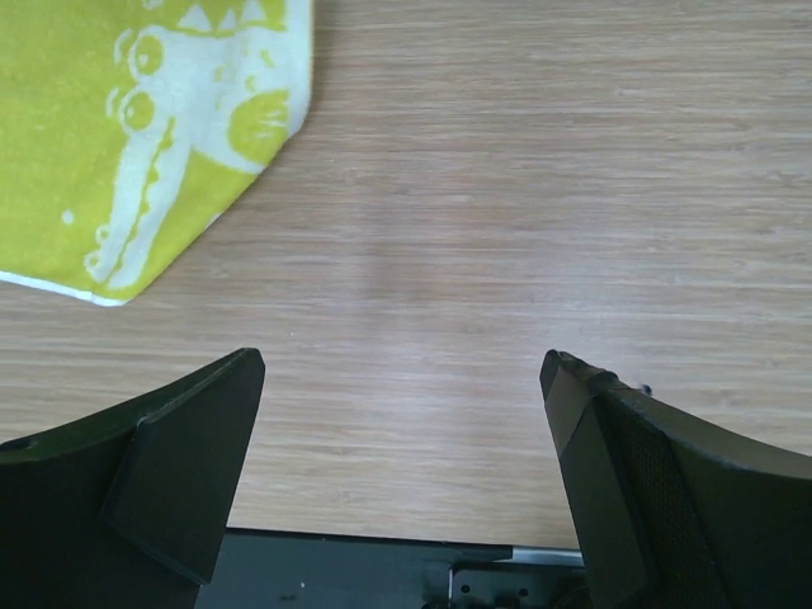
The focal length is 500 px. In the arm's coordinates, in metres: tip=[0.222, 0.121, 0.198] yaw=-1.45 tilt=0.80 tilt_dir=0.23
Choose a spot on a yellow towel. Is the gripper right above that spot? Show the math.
Yellow towel: pixel (145, 108)
Going straight down, the gripper lands at: (434, 309)
Gap right in the image: about -0.197 m
Gap up in the image: about 0.135 m
Image right, in the arm's axes = (cos(yaw), sin(yaw)) = (cos(-1.45), sin(-1.45)) = (0.121, -0.993)
Image up, in the arm's axes = (-sin(yaw), cos(yaw)) = (0.993, 0.121)
Move = gap right * image right + gap up * image up = -0.197 * (0.121, -0.993) + 0.135 * (0.993, 0.121) = (0.110, 0.212) m
New position = tip + move = (0.222, 0.121) + (0.110, 0.212) = (0.332, 0.333) m
Distance to move = sqrt(0.110^2 + 0.212^2) = 0.239 m
Lined up (within 0.02 m)? 0.239 >= 0.02, so no
